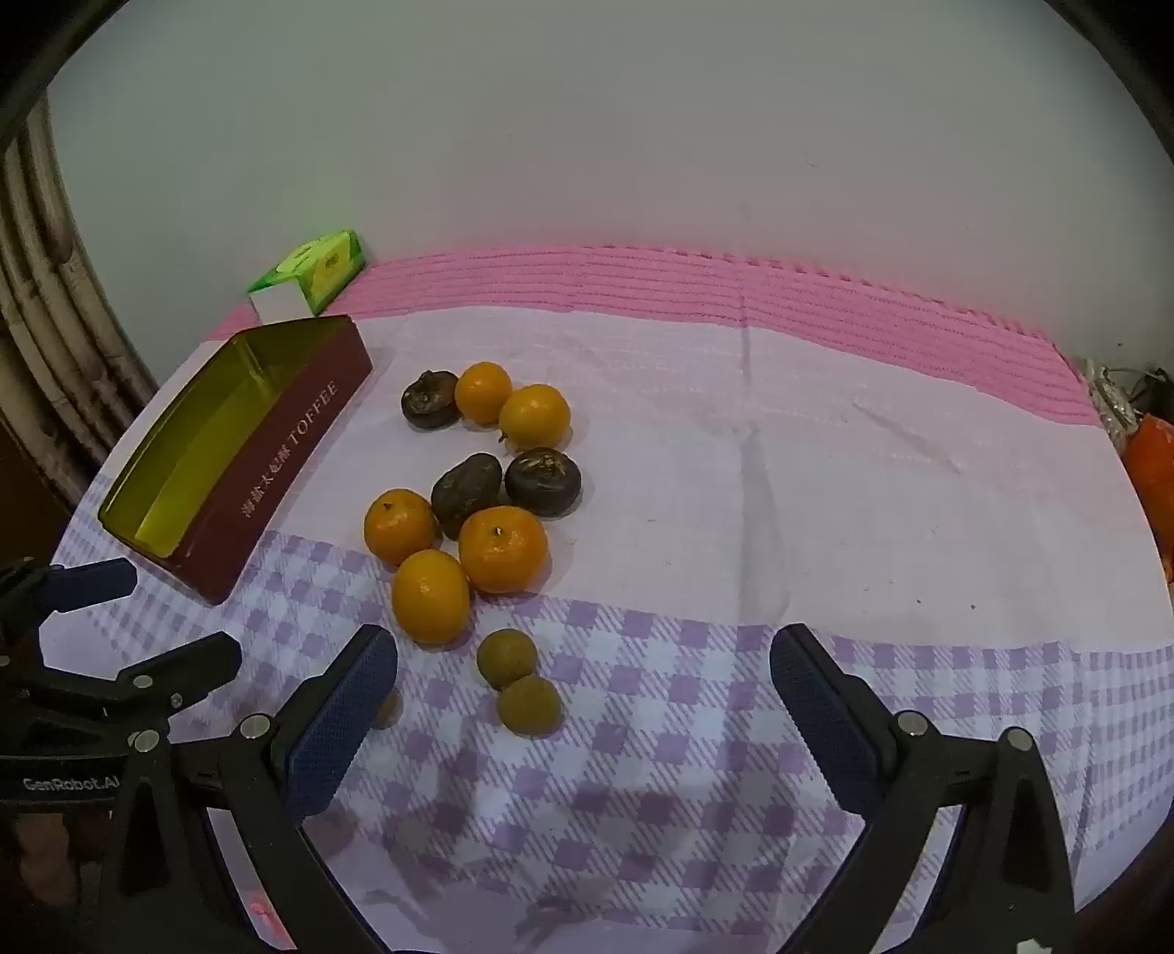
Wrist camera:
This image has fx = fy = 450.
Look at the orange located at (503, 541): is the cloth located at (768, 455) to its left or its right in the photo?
right
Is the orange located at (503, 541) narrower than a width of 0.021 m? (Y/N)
N
